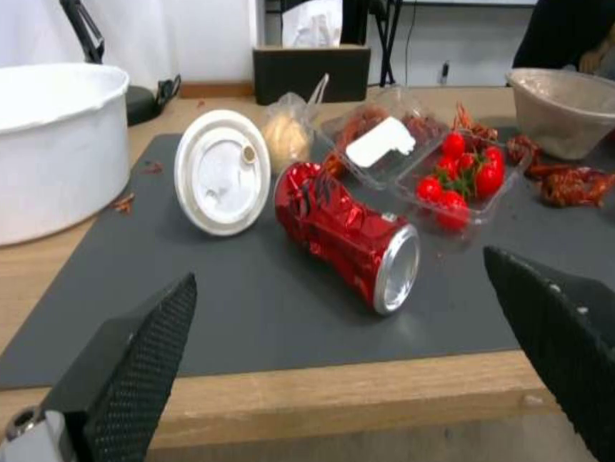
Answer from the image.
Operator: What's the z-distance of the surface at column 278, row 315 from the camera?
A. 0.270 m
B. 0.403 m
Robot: A.
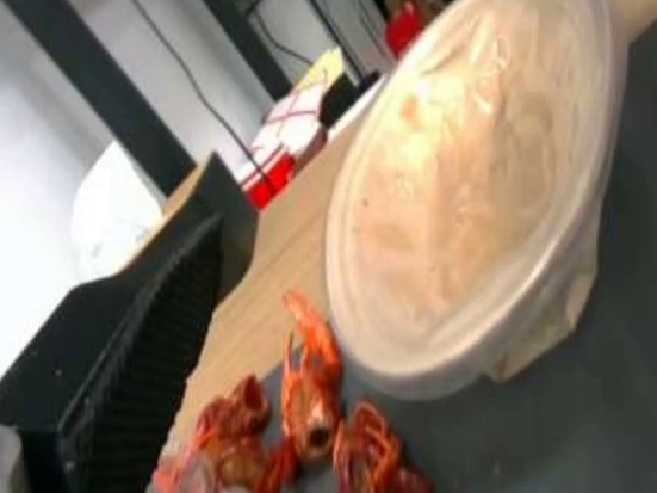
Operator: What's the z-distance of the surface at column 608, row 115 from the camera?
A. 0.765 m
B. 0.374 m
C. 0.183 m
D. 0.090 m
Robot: C.
